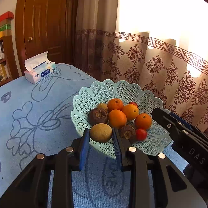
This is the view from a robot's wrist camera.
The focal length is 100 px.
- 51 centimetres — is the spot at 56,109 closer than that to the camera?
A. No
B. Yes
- B
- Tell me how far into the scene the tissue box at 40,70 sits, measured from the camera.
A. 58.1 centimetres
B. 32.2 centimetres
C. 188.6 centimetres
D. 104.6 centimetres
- B
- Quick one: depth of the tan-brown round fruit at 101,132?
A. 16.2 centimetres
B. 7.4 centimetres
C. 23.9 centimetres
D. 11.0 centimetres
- D
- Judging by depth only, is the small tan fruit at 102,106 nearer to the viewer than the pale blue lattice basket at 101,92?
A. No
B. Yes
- B
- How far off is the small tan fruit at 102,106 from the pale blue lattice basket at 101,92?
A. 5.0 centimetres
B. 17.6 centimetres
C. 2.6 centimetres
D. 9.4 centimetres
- A
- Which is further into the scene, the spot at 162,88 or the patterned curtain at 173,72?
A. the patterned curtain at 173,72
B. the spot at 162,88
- B
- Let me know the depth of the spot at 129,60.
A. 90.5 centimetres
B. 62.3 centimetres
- B
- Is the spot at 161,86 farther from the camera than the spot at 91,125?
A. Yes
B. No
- A
